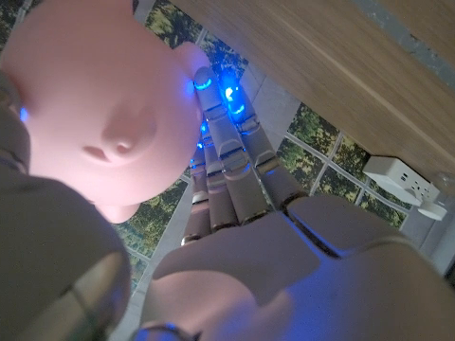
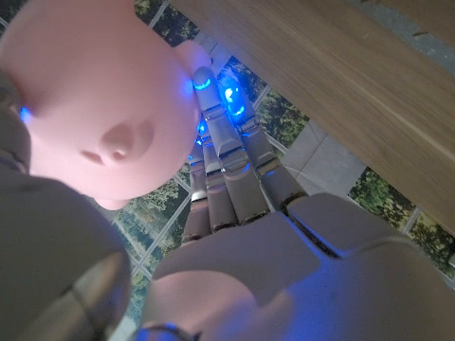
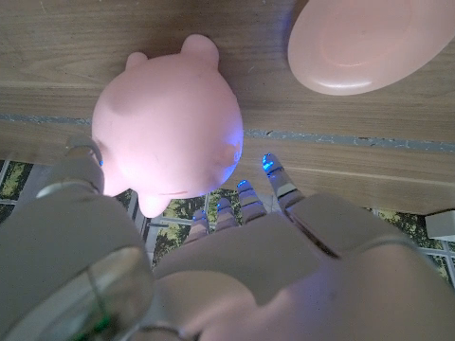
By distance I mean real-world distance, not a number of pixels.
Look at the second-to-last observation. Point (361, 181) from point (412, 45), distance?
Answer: 283 mm.
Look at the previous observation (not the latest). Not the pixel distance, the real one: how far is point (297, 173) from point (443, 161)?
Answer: 218 mm.
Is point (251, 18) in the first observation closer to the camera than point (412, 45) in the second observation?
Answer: No.
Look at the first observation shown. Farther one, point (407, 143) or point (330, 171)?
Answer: Point (330, 171).
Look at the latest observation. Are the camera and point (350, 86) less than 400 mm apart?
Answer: Yes.
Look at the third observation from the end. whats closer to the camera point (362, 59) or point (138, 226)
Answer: Point (362, 59).
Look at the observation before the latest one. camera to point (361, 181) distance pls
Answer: 456 mm.
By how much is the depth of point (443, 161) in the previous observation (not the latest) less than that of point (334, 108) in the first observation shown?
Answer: 139 mm.
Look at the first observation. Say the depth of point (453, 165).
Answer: 390 mm.
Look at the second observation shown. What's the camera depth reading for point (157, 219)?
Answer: 486 mm.
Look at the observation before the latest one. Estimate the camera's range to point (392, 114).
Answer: 310 mm.
